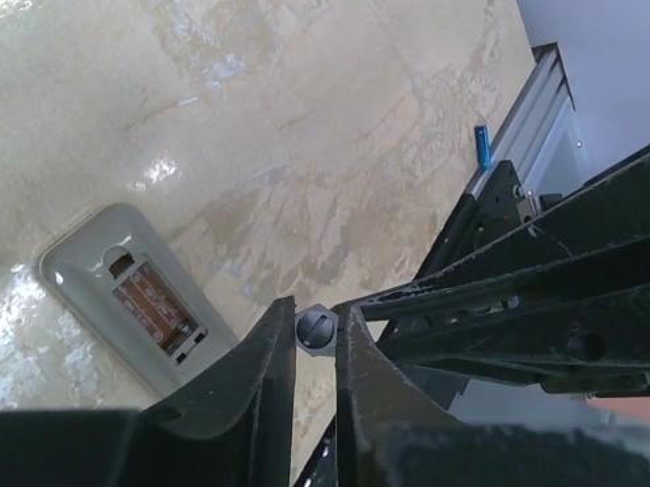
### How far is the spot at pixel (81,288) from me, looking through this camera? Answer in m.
0.222 metres.

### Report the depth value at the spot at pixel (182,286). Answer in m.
0.254 metres.

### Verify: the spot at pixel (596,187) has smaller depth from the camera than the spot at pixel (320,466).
Yes.

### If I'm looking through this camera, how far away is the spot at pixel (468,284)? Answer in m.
0.154 metres.

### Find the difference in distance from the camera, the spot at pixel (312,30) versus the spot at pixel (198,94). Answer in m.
0.055 metres.

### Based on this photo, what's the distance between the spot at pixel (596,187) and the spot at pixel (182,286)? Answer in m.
0.190 metres.

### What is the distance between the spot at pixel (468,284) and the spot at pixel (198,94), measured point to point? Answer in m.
0.189 metres.

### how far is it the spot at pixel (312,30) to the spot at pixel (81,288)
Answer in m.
0.214 metres.

